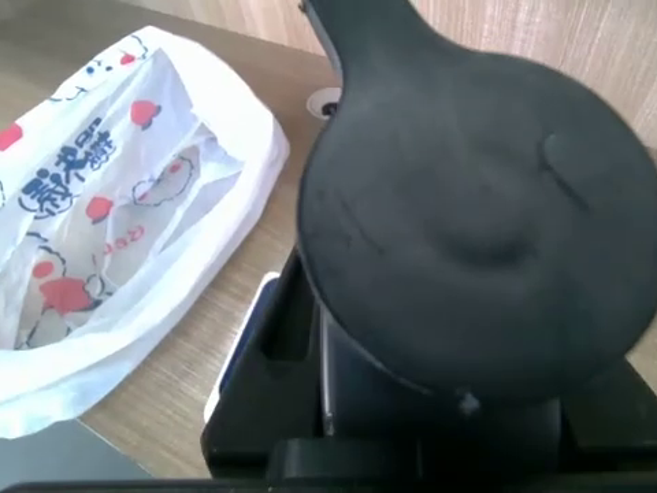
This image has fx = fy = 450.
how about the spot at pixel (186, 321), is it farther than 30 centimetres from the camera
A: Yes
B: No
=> A
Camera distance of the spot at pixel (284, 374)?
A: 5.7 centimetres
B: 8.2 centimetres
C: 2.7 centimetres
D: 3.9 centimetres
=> B
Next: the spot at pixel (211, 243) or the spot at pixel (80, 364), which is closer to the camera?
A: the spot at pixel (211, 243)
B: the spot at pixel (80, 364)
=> B
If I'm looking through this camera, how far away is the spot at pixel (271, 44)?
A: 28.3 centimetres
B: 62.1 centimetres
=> B
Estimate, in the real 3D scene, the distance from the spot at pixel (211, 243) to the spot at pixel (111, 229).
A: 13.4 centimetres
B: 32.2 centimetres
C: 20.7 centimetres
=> A
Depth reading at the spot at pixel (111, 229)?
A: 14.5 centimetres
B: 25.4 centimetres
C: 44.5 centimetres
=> C
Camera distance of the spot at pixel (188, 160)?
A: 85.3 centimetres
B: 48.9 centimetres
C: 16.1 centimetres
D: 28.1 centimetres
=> B
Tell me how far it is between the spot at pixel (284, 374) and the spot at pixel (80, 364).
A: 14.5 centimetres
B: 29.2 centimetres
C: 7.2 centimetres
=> B
